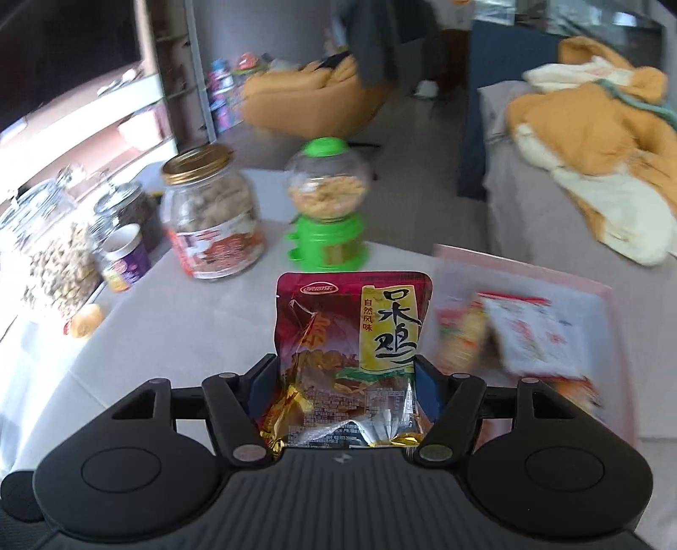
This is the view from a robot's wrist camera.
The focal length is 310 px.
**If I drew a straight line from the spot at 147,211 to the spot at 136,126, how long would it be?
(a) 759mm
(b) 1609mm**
(b)

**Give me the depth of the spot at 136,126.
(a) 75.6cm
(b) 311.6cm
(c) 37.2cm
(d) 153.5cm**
(d)

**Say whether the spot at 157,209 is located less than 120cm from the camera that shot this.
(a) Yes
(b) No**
(a)

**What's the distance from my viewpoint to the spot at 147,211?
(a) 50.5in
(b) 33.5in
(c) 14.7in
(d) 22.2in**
(d)

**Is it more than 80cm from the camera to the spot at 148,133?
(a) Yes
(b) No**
(a)

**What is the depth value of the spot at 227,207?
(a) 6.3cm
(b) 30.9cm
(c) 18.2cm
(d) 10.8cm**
(b)

